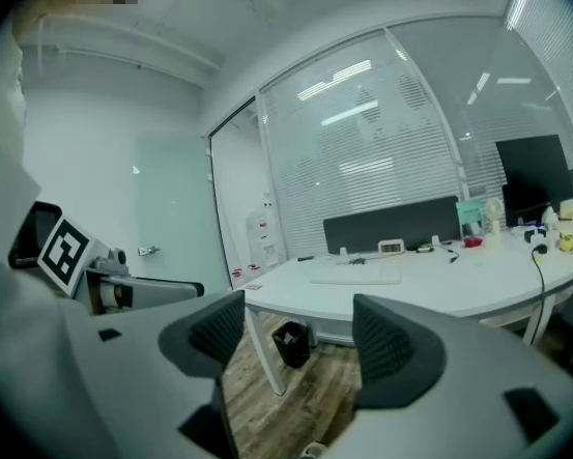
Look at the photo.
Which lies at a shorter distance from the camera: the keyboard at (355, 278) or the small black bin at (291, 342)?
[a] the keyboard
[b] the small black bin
a
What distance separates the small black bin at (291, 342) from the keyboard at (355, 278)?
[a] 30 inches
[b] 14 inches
a
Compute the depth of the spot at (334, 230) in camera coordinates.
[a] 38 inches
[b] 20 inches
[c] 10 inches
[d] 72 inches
a
